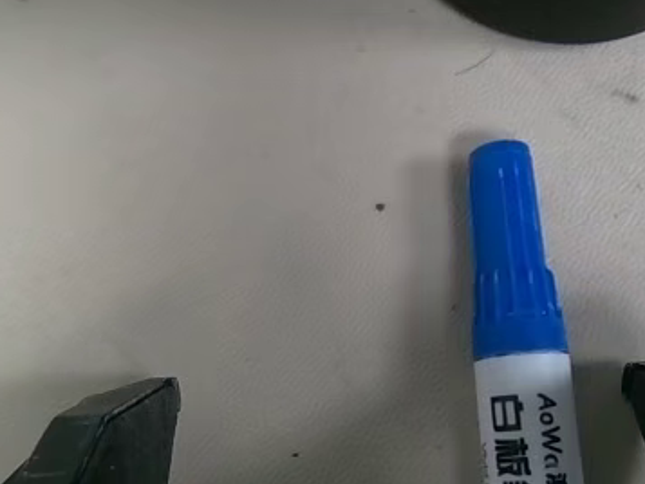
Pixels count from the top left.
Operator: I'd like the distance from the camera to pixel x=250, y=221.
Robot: 11.1 cm.
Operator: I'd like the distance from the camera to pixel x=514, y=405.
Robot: 9.0 cm.
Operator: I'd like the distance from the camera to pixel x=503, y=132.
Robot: 11.0 cm.
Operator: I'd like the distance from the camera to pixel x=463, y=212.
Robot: 10.8 cm.
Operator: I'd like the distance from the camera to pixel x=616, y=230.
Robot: 10.3 cm.
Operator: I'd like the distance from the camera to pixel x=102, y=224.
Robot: 11.4 cm.
